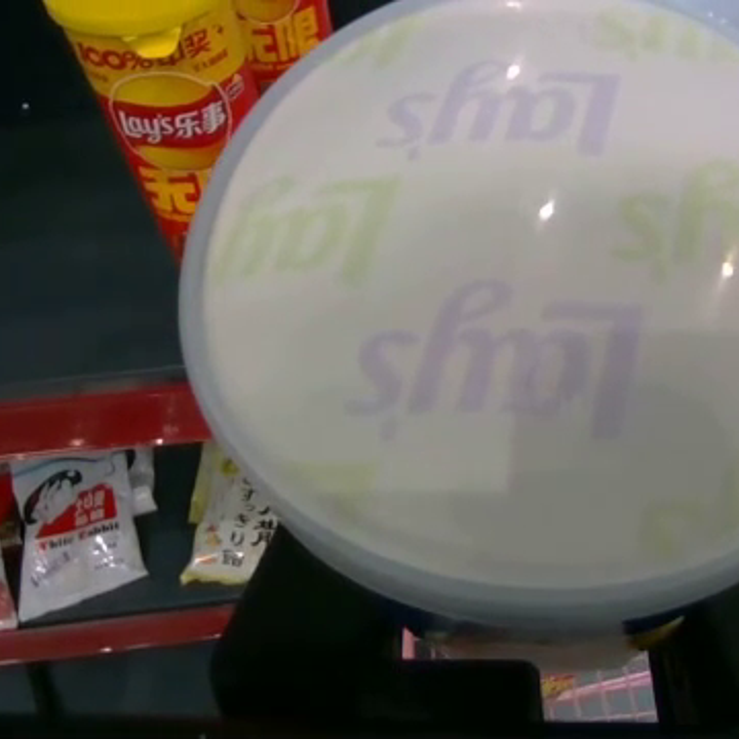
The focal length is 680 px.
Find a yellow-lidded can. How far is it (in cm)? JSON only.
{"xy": [159, 48], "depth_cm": 24.1}
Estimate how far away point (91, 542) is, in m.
0.754
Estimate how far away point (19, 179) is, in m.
0.524
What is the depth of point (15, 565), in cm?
75.9
